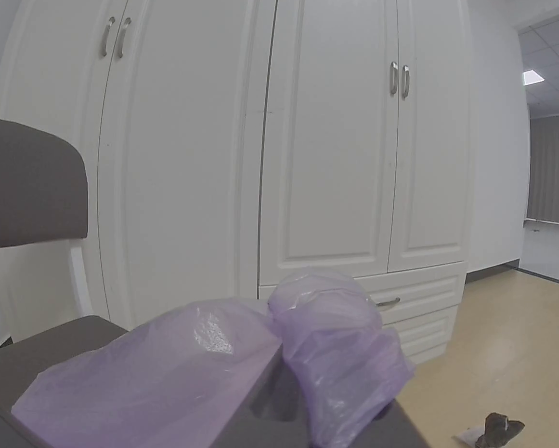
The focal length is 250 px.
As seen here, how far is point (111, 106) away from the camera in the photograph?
505 mm

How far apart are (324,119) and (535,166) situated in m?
7.207

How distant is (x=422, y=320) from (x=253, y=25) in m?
1.098

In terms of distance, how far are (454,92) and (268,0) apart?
69.7cm

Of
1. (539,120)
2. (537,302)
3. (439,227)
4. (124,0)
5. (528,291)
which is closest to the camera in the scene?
(124,0)

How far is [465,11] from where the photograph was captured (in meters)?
0.617

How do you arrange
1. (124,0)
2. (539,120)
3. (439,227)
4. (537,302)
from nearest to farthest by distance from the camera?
(124,0), (439,227), (537,302), (539,120)

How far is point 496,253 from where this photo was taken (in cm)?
164.7

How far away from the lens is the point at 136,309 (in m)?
0.606

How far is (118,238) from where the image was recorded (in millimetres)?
567

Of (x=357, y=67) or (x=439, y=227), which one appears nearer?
(x=357, y=67)

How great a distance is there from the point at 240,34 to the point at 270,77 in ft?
0.456

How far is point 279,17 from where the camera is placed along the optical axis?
0.531 metres

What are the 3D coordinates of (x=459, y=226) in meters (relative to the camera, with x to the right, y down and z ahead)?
(0.654, 0.025, 0.774)

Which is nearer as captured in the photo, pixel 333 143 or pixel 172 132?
pixel 172 132

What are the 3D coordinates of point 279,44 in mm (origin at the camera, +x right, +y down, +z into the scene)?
(-14, -459, 548)

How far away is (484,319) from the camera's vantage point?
110.2 centimetres

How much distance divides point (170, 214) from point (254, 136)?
10.85 inches

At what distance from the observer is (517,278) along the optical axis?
5.049 feet

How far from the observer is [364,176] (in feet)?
2.176

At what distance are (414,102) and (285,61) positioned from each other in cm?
42.5

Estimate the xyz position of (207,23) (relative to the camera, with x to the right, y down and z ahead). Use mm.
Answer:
(-198, -491, 504)

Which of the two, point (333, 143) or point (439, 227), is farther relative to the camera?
point (439, 227)
